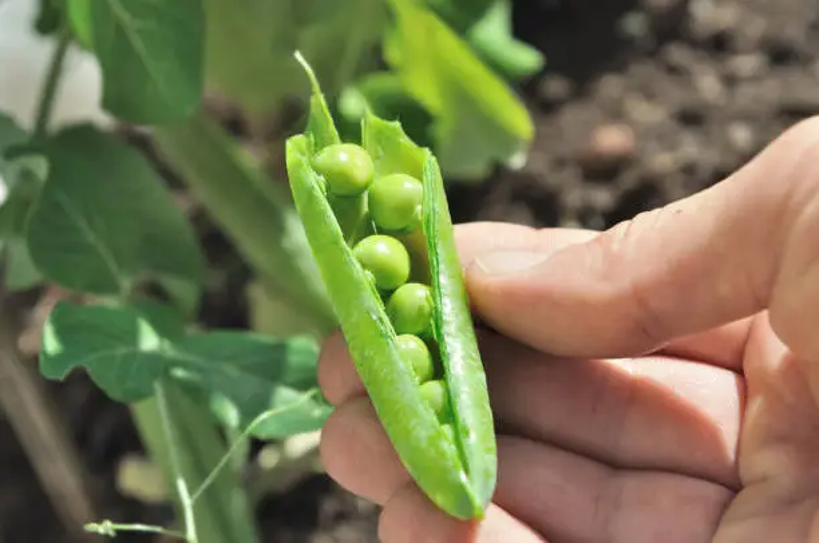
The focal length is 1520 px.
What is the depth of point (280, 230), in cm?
36.5
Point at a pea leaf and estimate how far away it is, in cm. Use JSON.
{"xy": [190, 367], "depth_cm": 31.1}
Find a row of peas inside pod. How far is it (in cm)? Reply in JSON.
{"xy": [390, 256], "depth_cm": 27.0}
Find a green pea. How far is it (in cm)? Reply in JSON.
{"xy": [371, 336], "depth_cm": 25.6}
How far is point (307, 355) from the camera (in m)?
0.322
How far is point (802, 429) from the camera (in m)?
0.284
